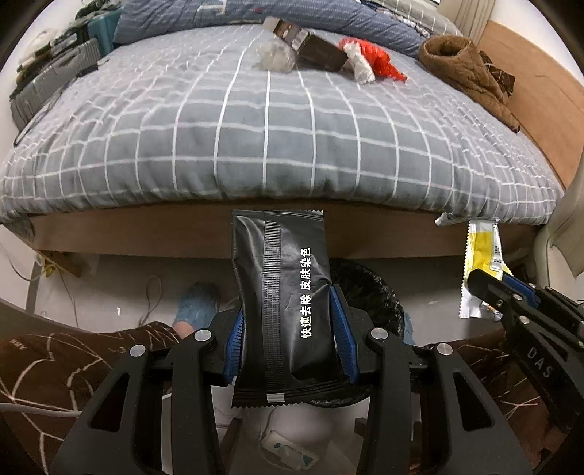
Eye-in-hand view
(1) Am I right that the red bag at pixel [380, 58] is closer to the camera than the grey checked bed at pixel [273, 128], or not? (yes/no)
Solution: No.
(2) Please tell me the depth of the brown box at pixel [321, 52] as seen from the camera. (in mm)
Solution: 264 millimetres.
(3) Would the blue slipper at pixel [196, 307] be more than 200 millimetres from the camera in this shot? (yes/no)
Solution: Yes.
(4) What's the length of the vector from the black foil packet at pixel [284, 277] to the yellow wrapper at pixel [482, 252] in mm?
Solution: 150 millimetres.
(5) How far does the camera sit from the yellow wrapper at pixel [482, 252] in mm?
Solution: 125 millimetres.
(6) Which sits further from the lens, the black foil packet at pixel [284, 277] or the spot at pixel [372, 275]?
Solution: The spot at pixel [372, 275].
